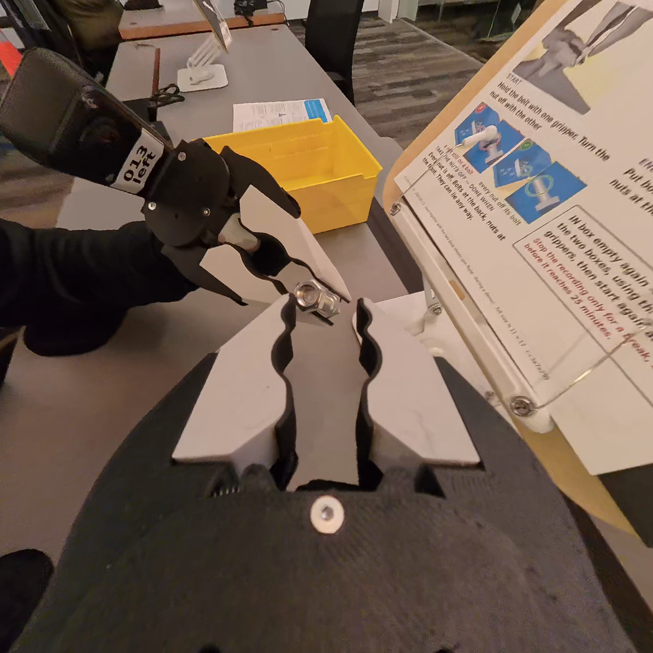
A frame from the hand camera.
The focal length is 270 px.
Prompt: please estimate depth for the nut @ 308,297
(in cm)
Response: The nut @ 308,297 sits about 15.2 cm away.

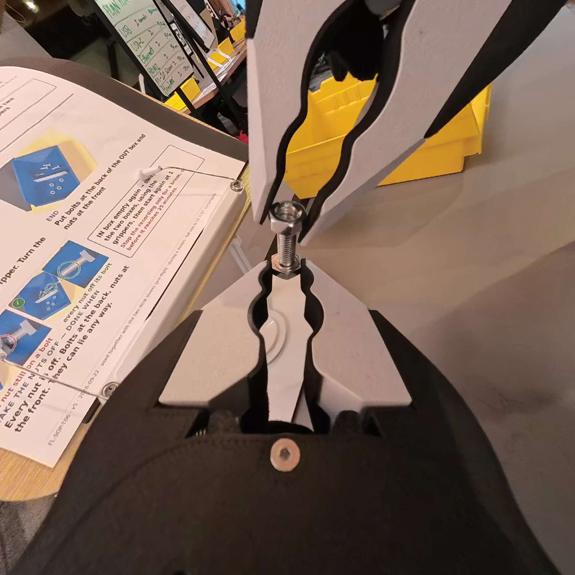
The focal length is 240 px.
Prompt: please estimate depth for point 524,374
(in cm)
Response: Point 524,374 sits about 19.3 cm away.

